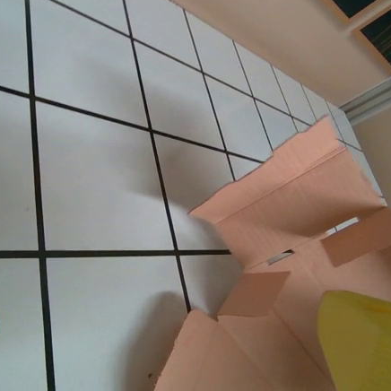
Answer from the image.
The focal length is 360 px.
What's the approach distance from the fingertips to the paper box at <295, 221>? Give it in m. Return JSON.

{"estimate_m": 0.122}

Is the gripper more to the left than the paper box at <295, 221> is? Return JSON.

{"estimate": true}

